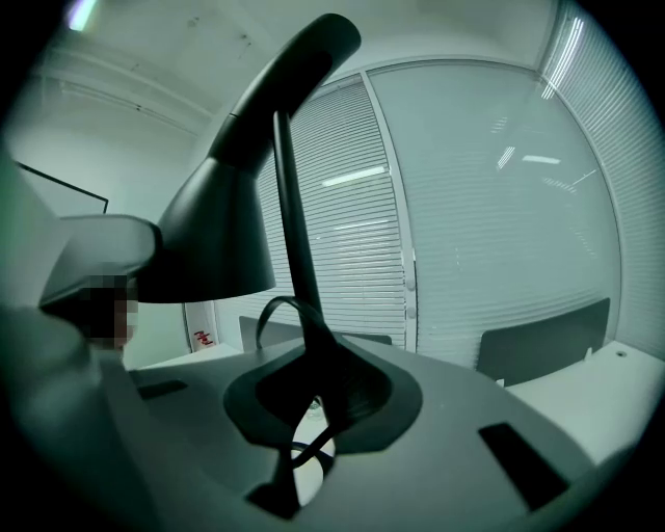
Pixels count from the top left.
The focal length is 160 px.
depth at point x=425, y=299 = 18.9 inches
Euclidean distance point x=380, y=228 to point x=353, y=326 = 15.3 inches
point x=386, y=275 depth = 21.3 inches
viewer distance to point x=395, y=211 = 20.9 inches
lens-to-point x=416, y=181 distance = 19.4 inches
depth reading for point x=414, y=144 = 19.2 inches
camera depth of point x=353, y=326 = 22.9 inches
